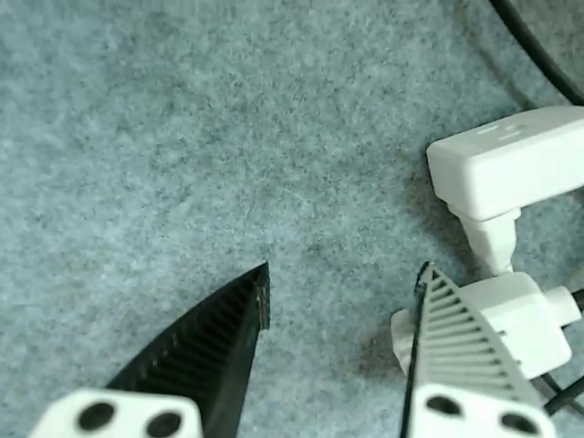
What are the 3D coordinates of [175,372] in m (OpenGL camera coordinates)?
(-0.025, -0.032, -0.086)

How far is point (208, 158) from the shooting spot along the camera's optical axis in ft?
0.421

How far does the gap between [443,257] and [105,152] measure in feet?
0.385

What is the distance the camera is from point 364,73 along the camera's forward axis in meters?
0.132

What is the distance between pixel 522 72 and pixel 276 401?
14.1 centimetres

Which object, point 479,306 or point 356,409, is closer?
point 479,306

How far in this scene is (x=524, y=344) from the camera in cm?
12.6

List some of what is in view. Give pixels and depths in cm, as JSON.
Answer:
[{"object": "white socket block", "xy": [525, 315], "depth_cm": 12.4}, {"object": "white plug", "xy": [506, 164], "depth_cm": 11.4}]

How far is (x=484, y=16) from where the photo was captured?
0.443 ft

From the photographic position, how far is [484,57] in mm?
137

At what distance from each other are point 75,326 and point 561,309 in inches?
5.92

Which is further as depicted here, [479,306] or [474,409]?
[479,306]

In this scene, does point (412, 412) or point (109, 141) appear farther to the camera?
point (109, 141)

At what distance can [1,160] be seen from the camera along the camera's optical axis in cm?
11.9

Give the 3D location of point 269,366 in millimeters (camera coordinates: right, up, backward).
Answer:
(-8, -51, -143)

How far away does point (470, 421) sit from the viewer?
71 mm

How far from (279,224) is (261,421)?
71 millimetres

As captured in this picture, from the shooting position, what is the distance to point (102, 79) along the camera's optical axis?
0.120 m
